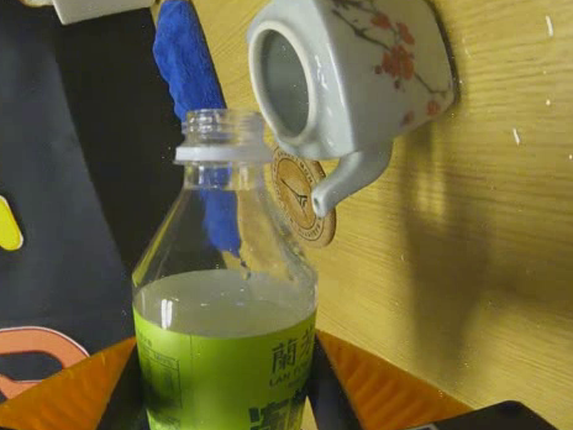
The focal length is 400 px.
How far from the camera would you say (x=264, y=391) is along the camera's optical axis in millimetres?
96

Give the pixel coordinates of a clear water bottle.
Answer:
(226, 368)

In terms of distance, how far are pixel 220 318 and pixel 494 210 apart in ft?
0.383

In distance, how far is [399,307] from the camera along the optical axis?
0.737ft

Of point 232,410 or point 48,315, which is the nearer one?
point 232,410

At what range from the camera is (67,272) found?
1.794ft

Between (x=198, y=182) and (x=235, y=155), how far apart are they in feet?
0.042

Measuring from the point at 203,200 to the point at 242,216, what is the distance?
1.1 centimetres

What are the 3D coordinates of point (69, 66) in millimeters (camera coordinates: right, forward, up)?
(-302, 453, 237)

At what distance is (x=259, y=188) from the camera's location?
0.332ft

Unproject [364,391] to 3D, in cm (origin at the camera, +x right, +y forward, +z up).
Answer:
(2.3, 9.5, -5.4)

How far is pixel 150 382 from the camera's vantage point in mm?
101

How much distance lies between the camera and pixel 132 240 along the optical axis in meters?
0.569

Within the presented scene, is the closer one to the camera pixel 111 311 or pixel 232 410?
pixel 232 410

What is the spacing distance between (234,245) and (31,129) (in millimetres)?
520

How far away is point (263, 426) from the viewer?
9.8cm

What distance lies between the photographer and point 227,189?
0.097 m

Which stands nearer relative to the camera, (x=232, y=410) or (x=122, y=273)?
(x=232, y=410)

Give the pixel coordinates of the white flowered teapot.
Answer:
(350, 67)
